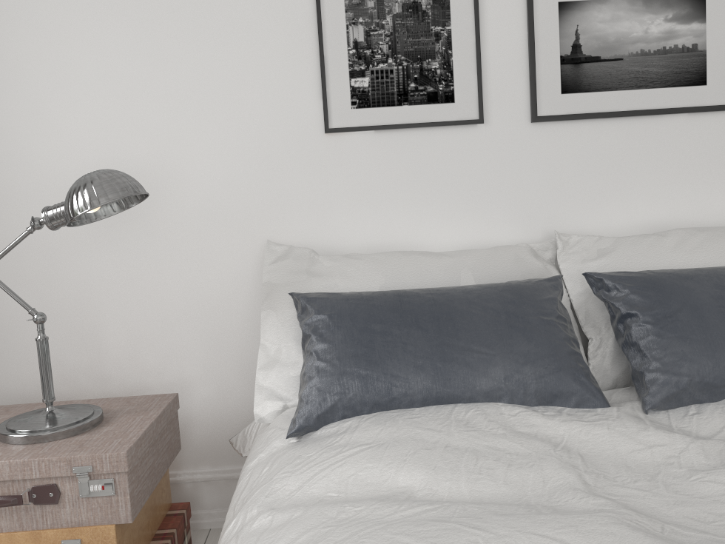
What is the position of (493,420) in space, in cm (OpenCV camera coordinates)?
(31, 35, 156)

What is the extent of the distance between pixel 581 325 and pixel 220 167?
129cm

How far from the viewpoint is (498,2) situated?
222 cm

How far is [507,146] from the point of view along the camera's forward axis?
2268mm

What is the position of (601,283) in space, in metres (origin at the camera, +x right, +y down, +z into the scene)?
(0.71, 0.03, 1.94)

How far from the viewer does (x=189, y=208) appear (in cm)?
225

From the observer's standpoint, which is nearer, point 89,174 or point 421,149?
point 89,174

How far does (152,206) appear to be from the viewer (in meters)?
2.25

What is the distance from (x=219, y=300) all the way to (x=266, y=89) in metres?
0.74

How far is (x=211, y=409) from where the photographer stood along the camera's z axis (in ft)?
7.64

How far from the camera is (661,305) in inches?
69.9

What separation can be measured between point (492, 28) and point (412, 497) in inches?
63.2

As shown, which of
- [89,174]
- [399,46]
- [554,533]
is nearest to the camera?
[554,533]

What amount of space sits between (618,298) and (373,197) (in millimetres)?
866

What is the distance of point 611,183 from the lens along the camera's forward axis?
2.29 m

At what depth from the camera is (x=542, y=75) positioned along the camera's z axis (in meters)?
2.24

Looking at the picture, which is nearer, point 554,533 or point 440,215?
point 554,533

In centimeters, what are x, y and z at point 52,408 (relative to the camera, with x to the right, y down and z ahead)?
(-86, 38, 182)

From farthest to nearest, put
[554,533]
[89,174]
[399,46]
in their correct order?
[399,46]
[89,174]
[554,533]

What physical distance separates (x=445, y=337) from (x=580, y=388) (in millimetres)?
358

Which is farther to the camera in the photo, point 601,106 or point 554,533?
point 601,106

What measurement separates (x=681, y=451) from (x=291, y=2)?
69.6 inches

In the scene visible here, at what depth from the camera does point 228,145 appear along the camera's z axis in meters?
2.24
